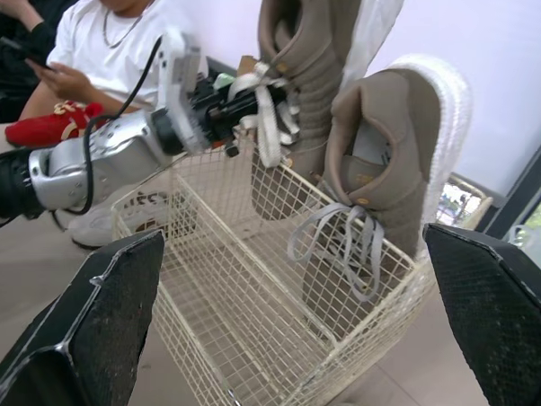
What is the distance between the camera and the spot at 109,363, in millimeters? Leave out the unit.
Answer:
67
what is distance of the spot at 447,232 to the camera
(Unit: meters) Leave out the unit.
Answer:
0.092
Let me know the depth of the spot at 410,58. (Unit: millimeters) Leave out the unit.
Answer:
264
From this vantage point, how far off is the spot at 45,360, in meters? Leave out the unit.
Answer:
0.055
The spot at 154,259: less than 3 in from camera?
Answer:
nope
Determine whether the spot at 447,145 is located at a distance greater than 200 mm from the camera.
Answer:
yep
